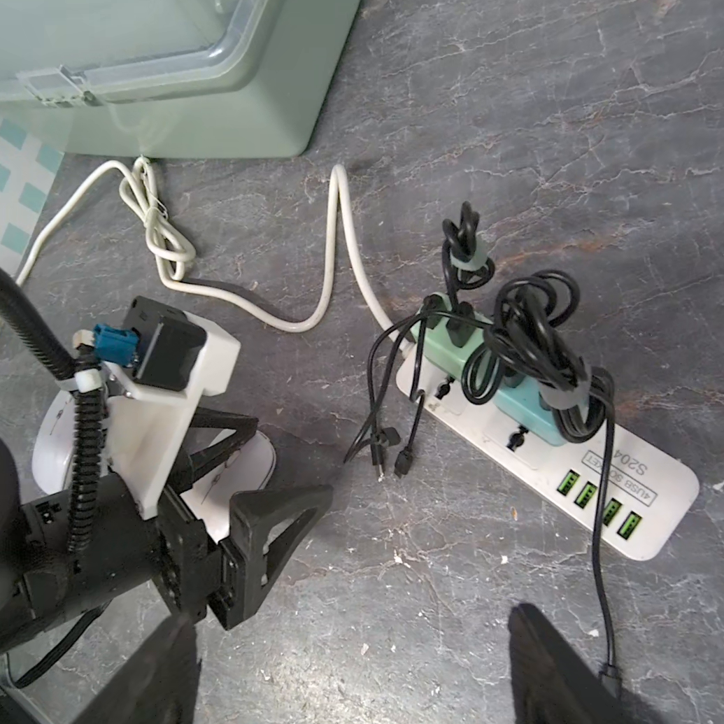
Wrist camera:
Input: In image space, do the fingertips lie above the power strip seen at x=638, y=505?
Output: No.
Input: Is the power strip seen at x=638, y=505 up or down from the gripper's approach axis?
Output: Move the gripper down.
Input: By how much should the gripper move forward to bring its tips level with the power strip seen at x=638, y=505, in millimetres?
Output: The power strip seen at x=638, y=505 is 118 millimetres ahead.
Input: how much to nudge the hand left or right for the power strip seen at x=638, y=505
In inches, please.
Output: 5.5 inches to the right.
